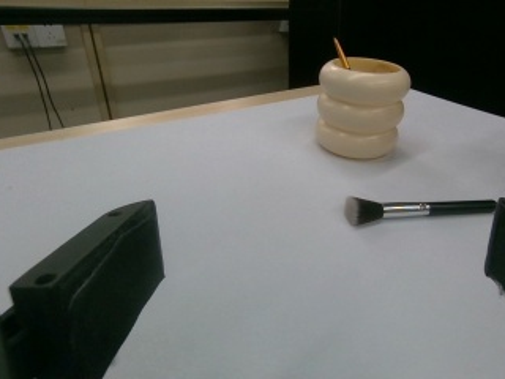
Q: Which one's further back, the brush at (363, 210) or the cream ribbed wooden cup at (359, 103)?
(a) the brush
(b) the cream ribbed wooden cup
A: b
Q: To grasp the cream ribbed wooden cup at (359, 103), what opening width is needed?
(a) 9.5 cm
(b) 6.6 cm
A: a
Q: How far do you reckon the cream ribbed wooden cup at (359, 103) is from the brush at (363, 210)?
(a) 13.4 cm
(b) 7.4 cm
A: a
